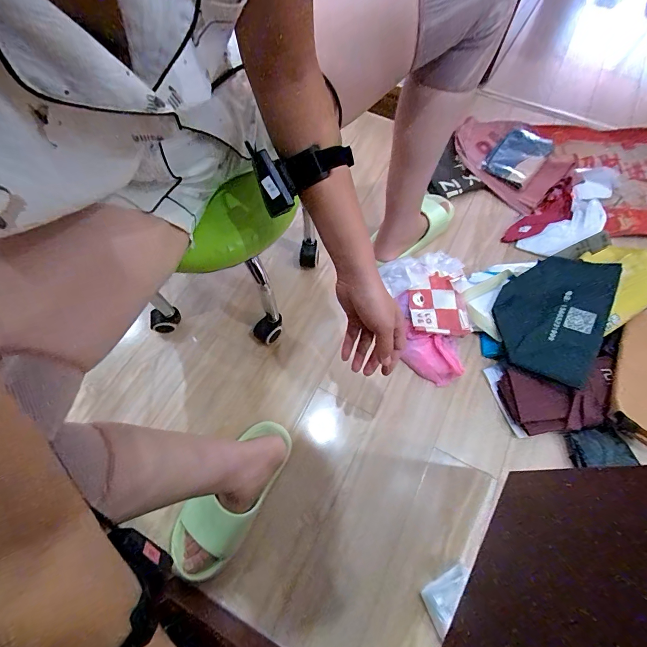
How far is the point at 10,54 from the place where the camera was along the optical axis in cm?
16.7

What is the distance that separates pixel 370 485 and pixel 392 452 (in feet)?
0.236

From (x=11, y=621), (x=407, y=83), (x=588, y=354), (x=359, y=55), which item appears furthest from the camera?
(x=588, y=354)

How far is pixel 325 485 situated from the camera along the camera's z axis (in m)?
0.635

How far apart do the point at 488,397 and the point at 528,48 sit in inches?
52.86

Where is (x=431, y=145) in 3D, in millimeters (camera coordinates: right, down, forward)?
(192, -316, 614)

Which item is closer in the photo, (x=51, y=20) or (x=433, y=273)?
(x=51, y=20)

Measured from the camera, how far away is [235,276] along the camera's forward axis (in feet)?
2.613

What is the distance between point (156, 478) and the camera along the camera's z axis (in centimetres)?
36.1

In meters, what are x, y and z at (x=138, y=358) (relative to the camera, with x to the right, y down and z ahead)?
(-0.389, 0.074, 0.728)

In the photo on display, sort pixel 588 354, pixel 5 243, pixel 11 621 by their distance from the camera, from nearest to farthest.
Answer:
pixel 11 621 < pixel 5 243 < pixel 588 354

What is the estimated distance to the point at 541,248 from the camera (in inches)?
31.98

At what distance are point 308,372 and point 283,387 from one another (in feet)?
0.196

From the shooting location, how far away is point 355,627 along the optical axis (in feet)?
1.790

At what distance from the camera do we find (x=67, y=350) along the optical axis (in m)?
0.315

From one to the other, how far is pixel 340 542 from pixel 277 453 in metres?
0.191

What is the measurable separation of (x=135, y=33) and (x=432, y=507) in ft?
2.326

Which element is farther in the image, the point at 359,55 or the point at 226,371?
the point at 226,371

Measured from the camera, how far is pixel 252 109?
459 mm

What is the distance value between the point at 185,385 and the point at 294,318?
0.269 meters

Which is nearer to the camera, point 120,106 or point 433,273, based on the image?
point 120,106

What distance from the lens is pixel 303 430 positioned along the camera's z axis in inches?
26.62

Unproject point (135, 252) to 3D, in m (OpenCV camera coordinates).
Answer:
(-0.208, -0.079, 0.384)
